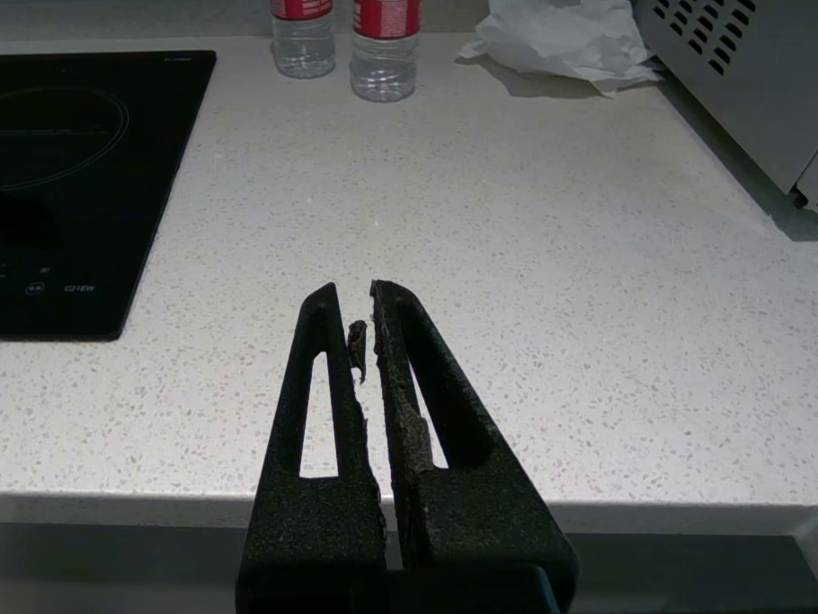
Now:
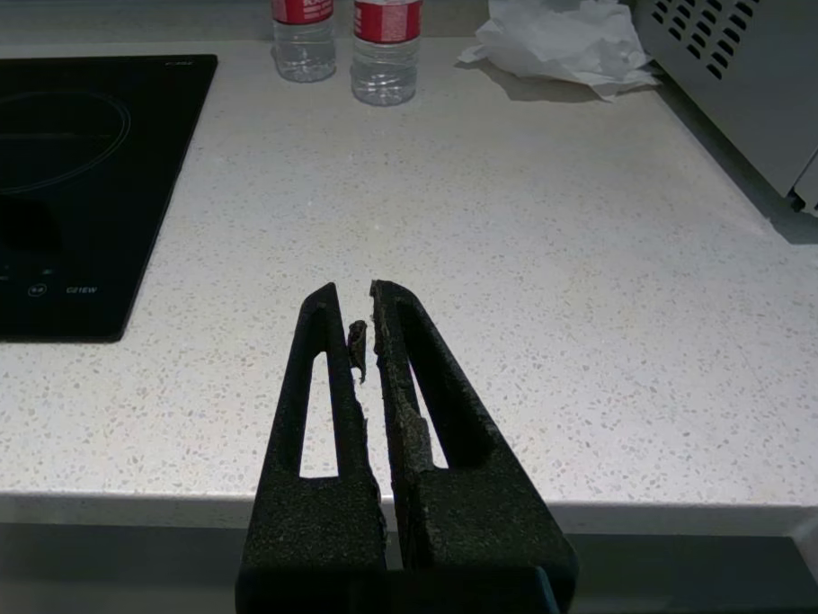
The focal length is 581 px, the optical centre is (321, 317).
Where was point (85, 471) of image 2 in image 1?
[84, 471]
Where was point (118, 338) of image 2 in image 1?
[116, 337]
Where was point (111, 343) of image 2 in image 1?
[110, 342]
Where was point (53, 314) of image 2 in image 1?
[51, 312]
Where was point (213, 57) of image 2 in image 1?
[212, 54]
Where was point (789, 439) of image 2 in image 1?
[791, 437]
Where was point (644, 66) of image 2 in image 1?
[646, 62]
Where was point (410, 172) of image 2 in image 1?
[410, 168]
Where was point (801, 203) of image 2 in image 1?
[803, 200]
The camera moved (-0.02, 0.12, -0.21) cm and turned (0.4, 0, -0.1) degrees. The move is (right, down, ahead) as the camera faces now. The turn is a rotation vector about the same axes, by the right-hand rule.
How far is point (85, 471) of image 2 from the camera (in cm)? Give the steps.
In image 1: (84, 471)
Lens distortion: small
With the camera's turn undone = (84, 471) rotated by (-0.4, 0, 0.1) degrees = (83, 475)
Parallax in y = 475 − 471 = 4 px, too small to triangulate
Depth ≈ 29.5 cm
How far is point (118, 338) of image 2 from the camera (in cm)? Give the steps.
In image 1: (116, 337)
Lens distortion: small
With the camera's turn undone = (116, 337) rotated by (-0.4, 0, 0.1) degrees = (116, 341)
Parallax in y = 341 − 338 = 3 px, too small to triangulate
Depth ≈ 35.5 cm
